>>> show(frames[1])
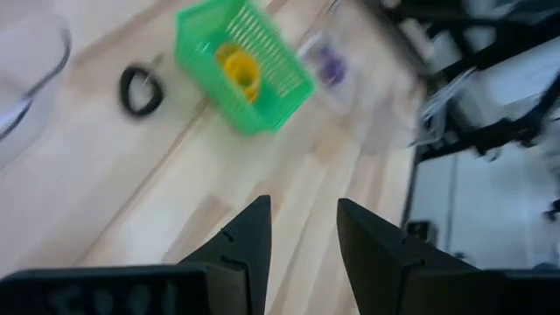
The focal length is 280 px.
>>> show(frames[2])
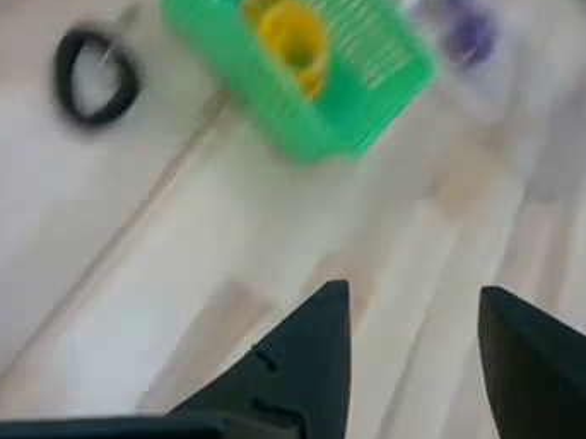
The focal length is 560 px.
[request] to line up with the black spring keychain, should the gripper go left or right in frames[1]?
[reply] left
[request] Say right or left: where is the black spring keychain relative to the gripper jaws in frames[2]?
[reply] left
